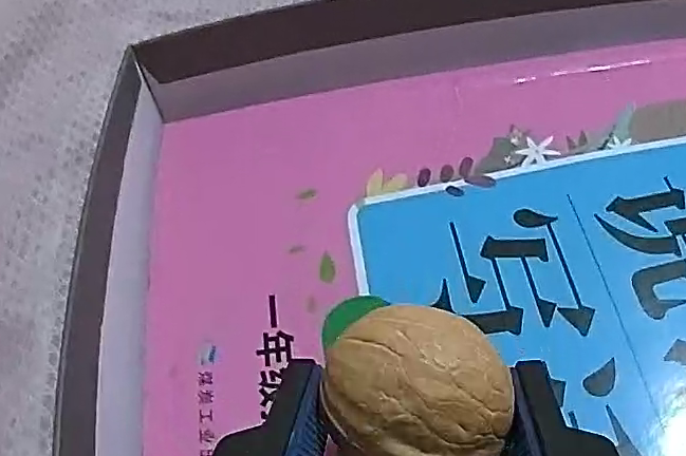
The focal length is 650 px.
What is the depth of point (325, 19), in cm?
19.9
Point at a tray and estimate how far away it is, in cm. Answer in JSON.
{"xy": [95, 227], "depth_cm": 14.9}
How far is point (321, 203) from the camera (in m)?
0.18
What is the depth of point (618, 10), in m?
0.21
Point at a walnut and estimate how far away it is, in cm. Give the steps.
Location: (418, 403)
Opposite edges: (322, 398), (514, 398)
Span in the image = 514 − 322 = 192 px
Physical span ≈ 3.2 cm
Distance = focal length × physical span / span in the image = 650 × 3.2 / 192 = 10.8 cm
